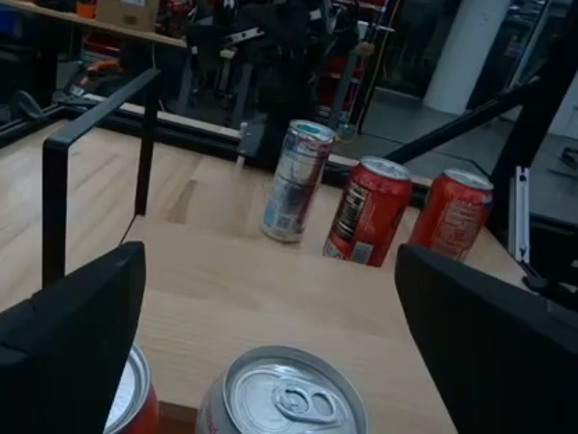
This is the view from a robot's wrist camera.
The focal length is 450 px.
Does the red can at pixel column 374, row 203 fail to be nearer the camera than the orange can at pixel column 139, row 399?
yes

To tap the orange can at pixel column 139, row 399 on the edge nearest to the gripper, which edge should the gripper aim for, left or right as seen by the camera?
right

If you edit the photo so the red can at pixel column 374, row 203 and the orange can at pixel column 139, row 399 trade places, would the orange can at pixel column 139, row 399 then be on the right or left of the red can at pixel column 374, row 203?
right

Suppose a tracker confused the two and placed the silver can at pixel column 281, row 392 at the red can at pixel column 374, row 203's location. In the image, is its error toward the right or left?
right

